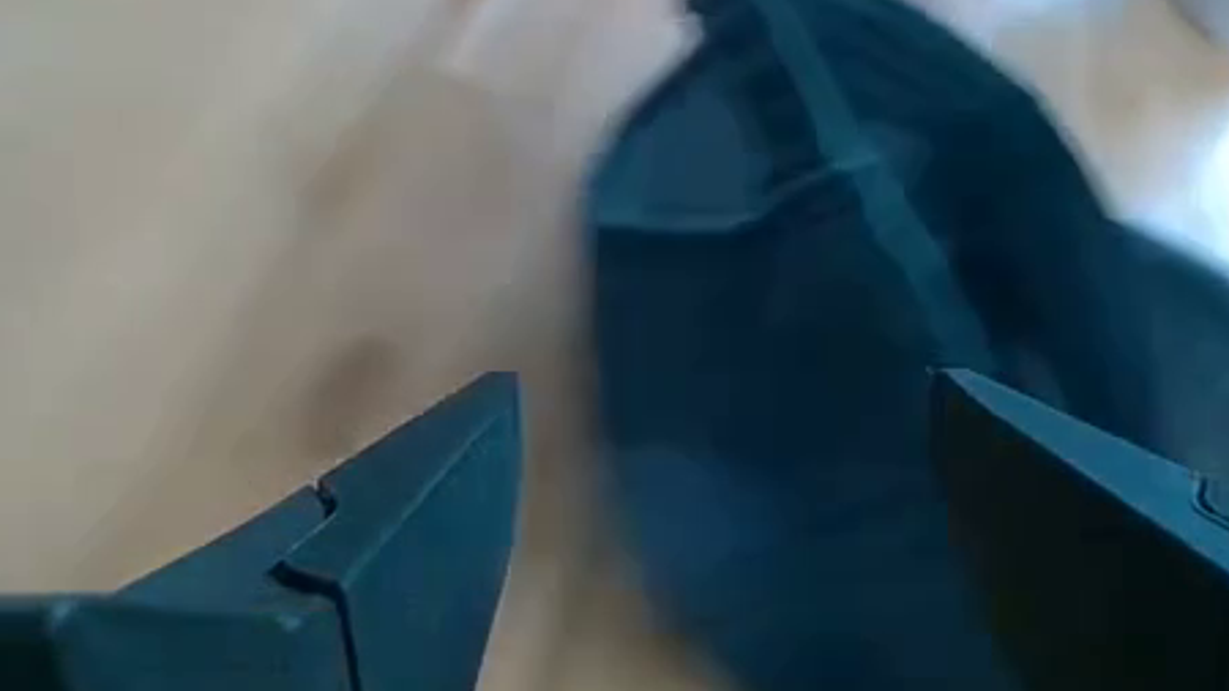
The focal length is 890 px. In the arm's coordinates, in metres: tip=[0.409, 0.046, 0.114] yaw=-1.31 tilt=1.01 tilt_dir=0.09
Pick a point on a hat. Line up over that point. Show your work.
Hat: at (916, 337)
Going straight down, the gripper lands at: (572, 629)
Offset right in the picture ≈ 0.054 m
Offset up in the picture ≈ 0.042 m
Picture right, in the arm's axes = (cos(yaw), sin(yaw)) = (cos(-1.31), sin(-1.31)) = (0.258, -0.966)
Picture up, in the arm's axes = (-sin(yaw), cos(yaw)) = (0.966, 0.258)
Move = offset right × picture right + offset up × picture up = 0.054 × (0.258, -0.966) + 0.042 × (0.966, 0.258) = (0.055, -0.041) m
Target = tip + move = (0.409, 0.046) + (0.055, -0.041) = (0.464, 0.005) m
Length of the move = √(0.055² + (-0.041)²) = 0.069 m
Lined up to begin with (within 0.02 m)? 0.069 ≥ 0.02, so no
